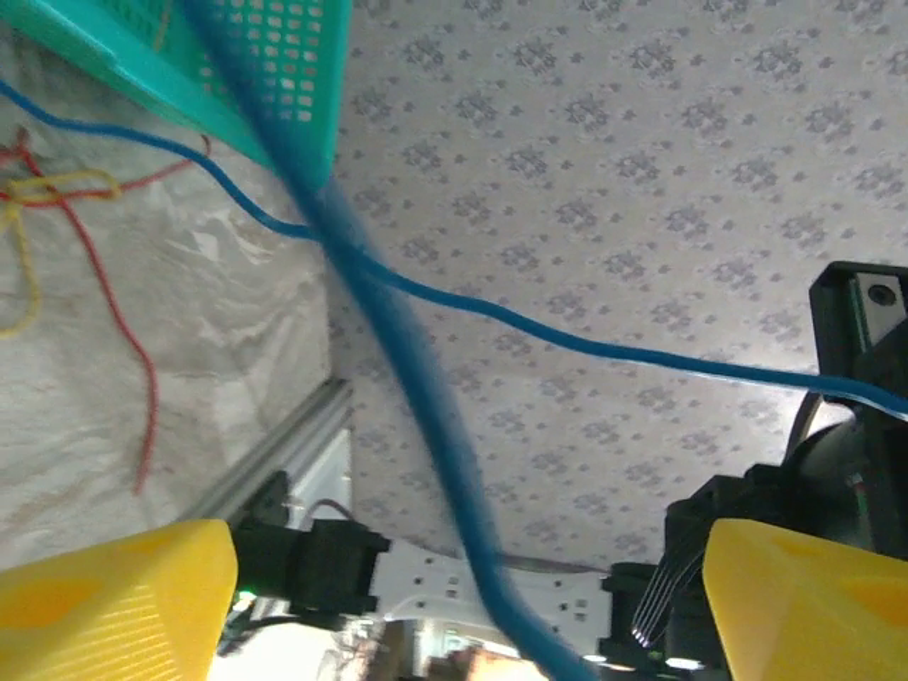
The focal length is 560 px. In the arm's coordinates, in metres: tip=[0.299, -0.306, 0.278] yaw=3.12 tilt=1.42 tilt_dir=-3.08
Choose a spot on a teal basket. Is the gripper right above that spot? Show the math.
Teal basket: pixel (136, 46)
Where the gripper would land: left of the picture
Error right in the picture: about 0.139 m
Error up in the picture: about 0.098 m
Picture right, in the arm's axes = (cos(yaw), sin(yaw)) = (cos(3.12), sin(3.12)) = (-1.000, 0.022)
Picture up, in the arm's axes = (-sin(yaw), cos(yaw)) = (-0.022, -1.000)
Move = error right * picture right + error up * picture up = 0.139 * (-1.000, 0.022) + 0.098 * (-0.022, -1.000) = (-0.141, -0.095) m
Goal = tip + move = (0.299, -0.306) + (-0.141, -0.095) = (0.158, -0.401) m
Length of the move = sqrt((-0.141)^2 + (-0.095)^2) = 0.170 m
Lined up (within 0.02 m)? 0.170 >= 0.02, so no
